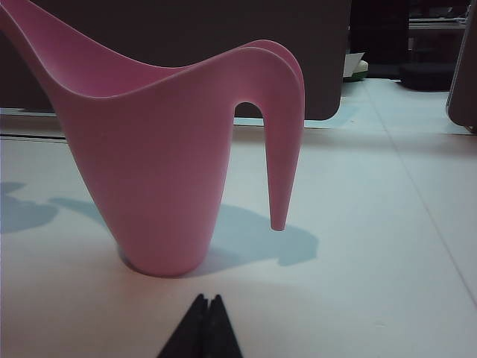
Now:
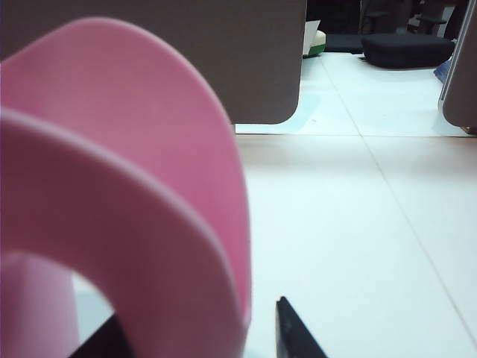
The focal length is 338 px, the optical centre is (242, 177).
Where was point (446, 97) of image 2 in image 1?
[450, 103]
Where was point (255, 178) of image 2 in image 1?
[307, 151]
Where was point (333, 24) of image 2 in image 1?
[381, 58]
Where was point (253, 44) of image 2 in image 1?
[309, 64]
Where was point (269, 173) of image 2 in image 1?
[317, 148]
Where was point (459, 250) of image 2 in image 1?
[440, 189]
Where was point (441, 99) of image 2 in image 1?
[447, 105]
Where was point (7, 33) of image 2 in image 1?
[152, 55]
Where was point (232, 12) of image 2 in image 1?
[297, 43]
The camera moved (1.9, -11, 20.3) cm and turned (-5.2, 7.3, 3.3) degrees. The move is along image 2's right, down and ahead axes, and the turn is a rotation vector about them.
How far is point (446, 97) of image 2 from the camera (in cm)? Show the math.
In image 1: (450, 103)
Lens distortion: small
With the camera's turn undone = (450, 103) rotated by (5.2, -7.3, -3.3) degrees = (394, 66)
Shift in x = 394 - 446 = -52 px
Pixels from centre = 394 - 242 = 152 px
Depth = (focal length * move right - pixels from centre * move ahead) / shift = (338 * 1.9 - 152 * 20.3) / (-52) = (642.2 - 3085.6) / (-52) = -2443.4 / (-52) = 47.0 cm
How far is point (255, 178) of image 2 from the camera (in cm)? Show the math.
In image 1: (307, 151)
Lens distortion: small
With the camera's turn undone = (307, 151) rotated by (5.2, -7.3, -3.3) degrees = (261, 118)
Shift in y = 118 - 178 = -60 px
Pixels from centre = 118 - 177 = -59 px
Depth = (focal length * move down - pixels from centre * move ahead) / shift = (338 * (-11) - (-59) * 20.3) / (-60) = (-3718 - (-1197.7)) / (-60) = -2520.3 / (-60) = 42.0 cm
